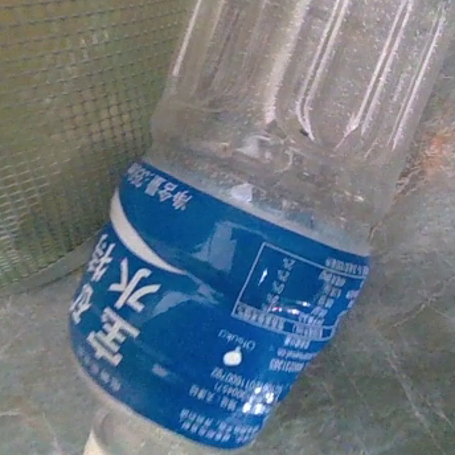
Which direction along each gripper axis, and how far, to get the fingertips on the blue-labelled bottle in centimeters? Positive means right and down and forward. (+0.2, -1.3, +1.2)
